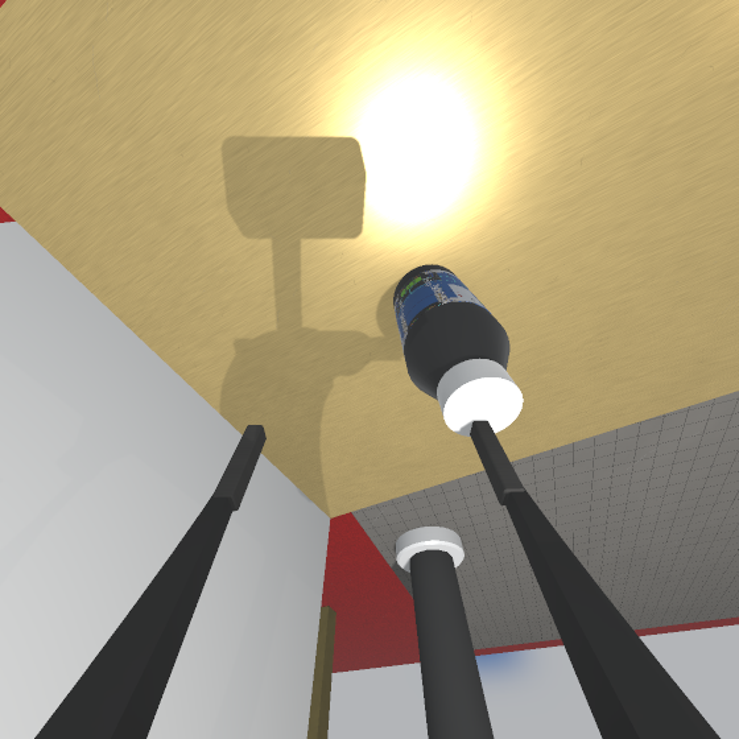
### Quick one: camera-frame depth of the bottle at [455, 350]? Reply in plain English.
It's about 122 mm away.

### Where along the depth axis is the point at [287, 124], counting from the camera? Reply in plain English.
The point at [287, 124] sits about 162 mm away.

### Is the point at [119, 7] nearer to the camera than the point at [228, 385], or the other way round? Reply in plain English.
The point at [119, 7] sits closer.

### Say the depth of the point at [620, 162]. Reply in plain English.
Around 173 mm.

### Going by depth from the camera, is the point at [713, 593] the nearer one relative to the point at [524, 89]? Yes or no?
no

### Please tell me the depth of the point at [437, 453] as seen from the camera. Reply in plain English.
307 mm.

